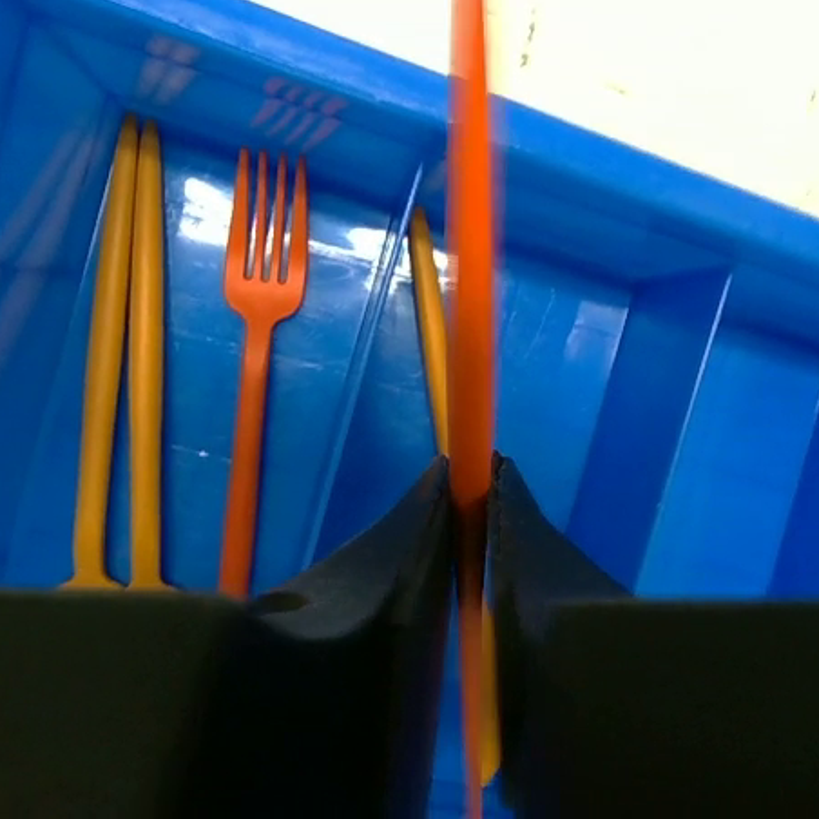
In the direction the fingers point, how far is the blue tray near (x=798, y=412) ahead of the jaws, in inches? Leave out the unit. 3
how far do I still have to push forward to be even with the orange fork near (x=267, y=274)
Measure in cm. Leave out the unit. 7
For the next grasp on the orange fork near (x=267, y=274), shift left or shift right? left
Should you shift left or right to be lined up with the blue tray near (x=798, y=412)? right
